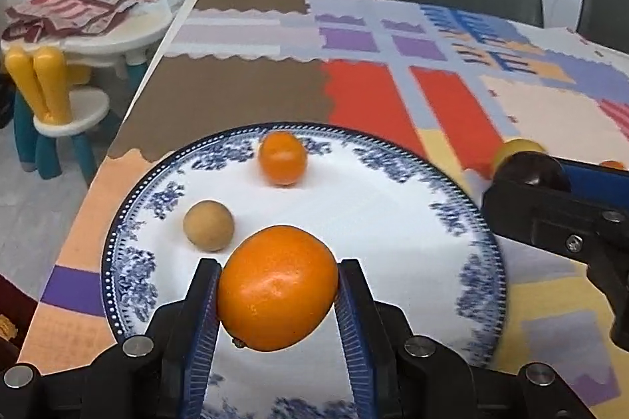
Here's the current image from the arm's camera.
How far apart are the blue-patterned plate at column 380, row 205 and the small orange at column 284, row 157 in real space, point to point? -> 2.7in
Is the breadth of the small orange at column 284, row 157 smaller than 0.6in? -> no
